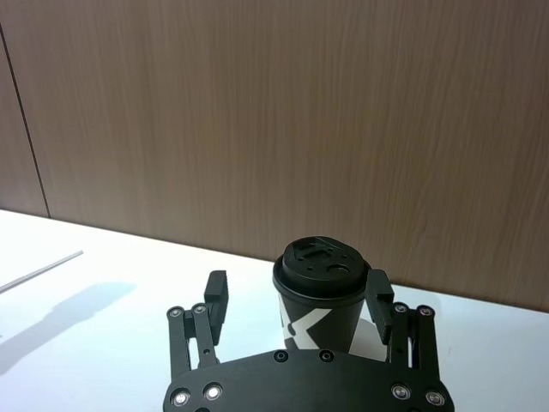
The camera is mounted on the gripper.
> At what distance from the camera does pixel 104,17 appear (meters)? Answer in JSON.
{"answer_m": 0.446}
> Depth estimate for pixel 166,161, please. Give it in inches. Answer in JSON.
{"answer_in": 19.7}
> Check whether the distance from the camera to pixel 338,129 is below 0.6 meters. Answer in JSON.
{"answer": true}
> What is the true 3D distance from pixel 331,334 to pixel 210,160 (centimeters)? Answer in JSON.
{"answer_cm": 29.1}
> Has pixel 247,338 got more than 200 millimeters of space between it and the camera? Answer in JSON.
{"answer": true}
